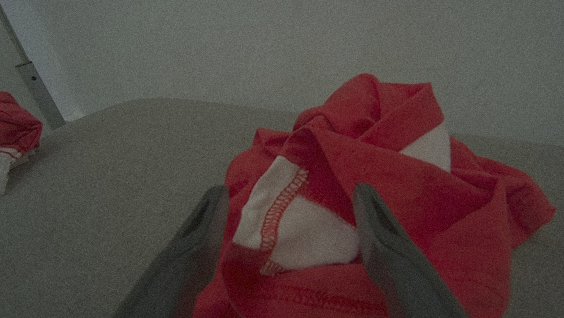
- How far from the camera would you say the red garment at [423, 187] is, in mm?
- 133 millimetres
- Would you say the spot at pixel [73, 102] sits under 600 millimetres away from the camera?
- No
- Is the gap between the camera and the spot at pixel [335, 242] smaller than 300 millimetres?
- Yes
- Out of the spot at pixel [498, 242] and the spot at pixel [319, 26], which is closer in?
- The spot at pixel [498, 242]
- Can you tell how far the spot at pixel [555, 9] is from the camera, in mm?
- 344 millimetres
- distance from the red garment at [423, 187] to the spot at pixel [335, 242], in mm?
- 46 millimetres
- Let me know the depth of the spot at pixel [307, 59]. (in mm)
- 549 millimetres
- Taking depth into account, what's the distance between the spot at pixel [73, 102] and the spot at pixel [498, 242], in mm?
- 1252 millimetres
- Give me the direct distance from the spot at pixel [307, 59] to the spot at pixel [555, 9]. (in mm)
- 340 millimetres
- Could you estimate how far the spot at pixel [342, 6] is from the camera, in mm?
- 480 millimetres
